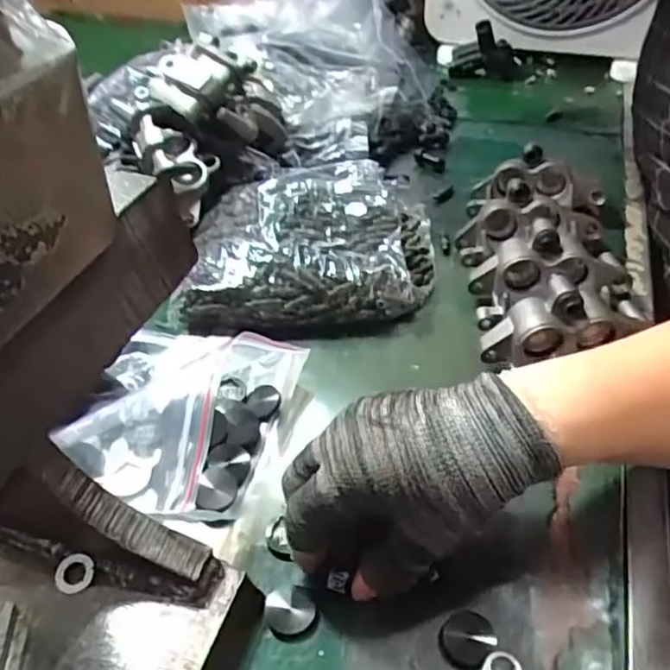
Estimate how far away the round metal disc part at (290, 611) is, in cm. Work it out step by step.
Opposite edges: (292, 585), (291, 638)
True span ≈ 2.6 cm
Span in pixels = √((292 - 291)² + (638 - 585)²) = 53 px
Focal length ≈ 640 px
Distance from the camera = focal length · true span / span in pixels = 640 · 2.6 / 53 = 31.4 cm
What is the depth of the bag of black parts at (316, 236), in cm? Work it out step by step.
Opposite edges: (169, 300), (434, 279)
True span ≈ 20.8 cm
Span in pixels = √((434 - 169)² + (300 - 279)²) = 266 px
Distance from the camera = focal length · true span / span in pixels = 640 · 20.8 / 266 = 50.0 cm
